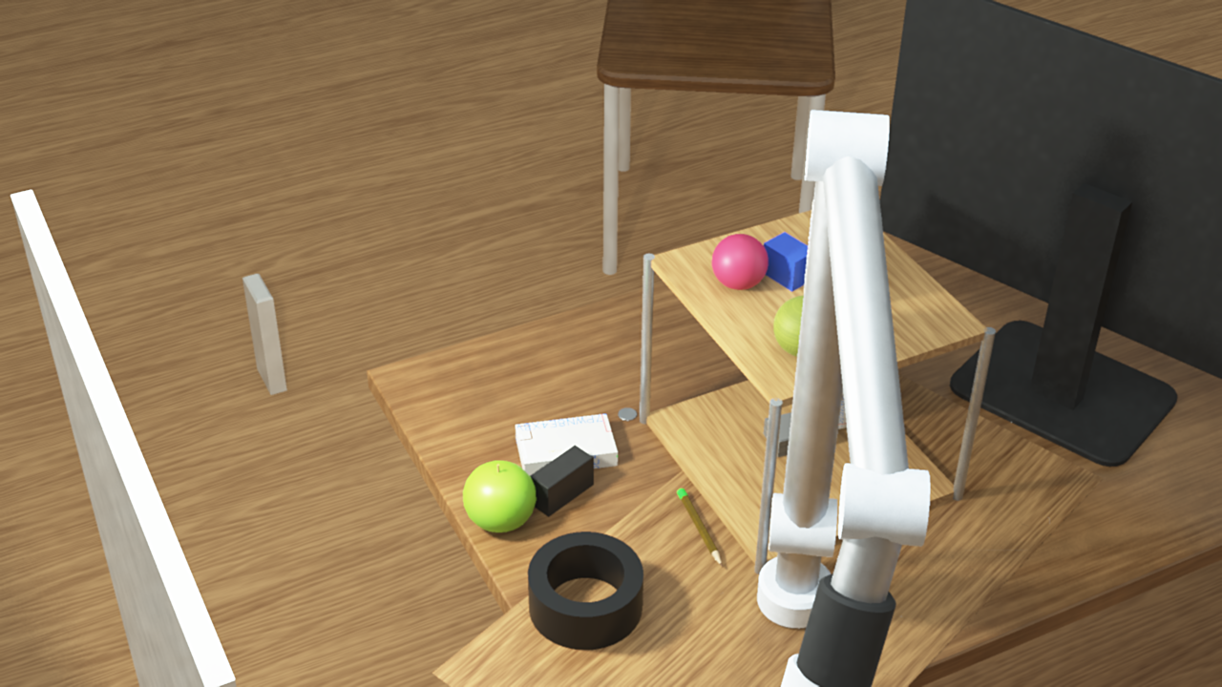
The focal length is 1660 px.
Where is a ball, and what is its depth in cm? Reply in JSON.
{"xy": [740, 261], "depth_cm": 164.0}
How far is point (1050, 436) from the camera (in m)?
1.84
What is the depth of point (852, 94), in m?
3.89
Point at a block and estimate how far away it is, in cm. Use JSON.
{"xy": [562, 480], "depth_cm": 173.2}
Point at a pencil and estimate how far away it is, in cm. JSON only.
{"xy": [699, 525], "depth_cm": 172.5}
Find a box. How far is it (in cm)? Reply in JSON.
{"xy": [564, 436], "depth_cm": 181.1}
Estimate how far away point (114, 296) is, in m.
3.26
